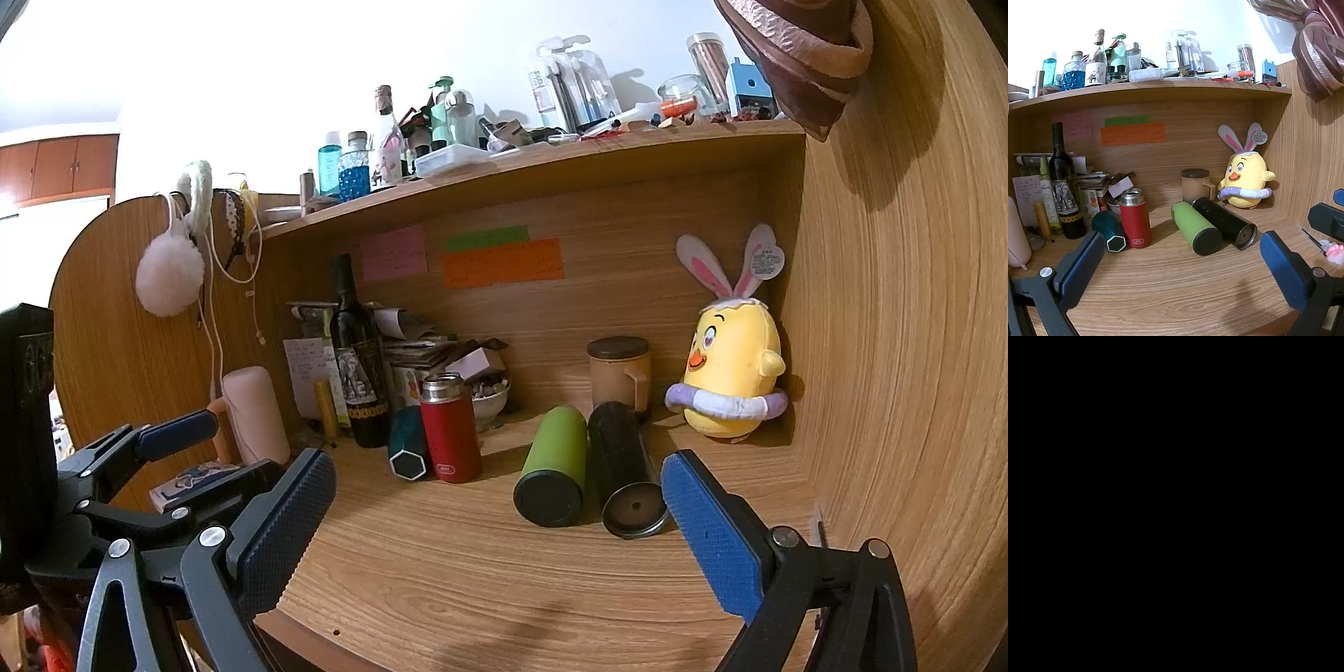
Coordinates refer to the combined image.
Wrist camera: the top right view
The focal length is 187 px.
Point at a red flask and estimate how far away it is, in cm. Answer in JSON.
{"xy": [1135, 222], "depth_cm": 37.5}
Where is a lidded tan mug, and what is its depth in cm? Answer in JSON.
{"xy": [1196, 185], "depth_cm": 55.6}
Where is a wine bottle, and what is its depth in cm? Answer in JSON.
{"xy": [1063, 180], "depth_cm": 37.4}
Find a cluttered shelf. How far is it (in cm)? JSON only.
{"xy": [1152, 88], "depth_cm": 35.2}
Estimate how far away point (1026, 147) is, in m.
0.427
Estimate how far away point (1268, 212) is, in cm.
53.6
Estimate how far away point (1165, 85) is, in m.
0.351
